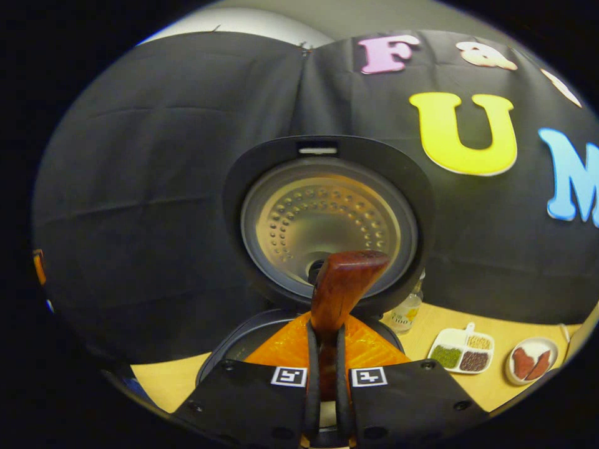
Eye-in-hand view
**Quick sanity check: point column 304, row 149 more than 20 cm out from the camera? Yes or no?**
No

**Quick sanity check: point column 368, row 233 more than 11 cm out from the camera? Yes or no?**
Yes

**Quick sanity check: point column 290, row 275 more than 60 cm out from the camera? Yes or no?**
No

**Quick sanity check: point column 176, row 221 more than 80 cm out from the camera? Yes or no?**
No

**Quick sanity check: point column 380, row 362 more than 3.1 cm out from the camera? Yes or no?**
Yes

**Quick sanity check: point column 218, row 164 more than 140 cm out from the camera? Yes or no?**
No

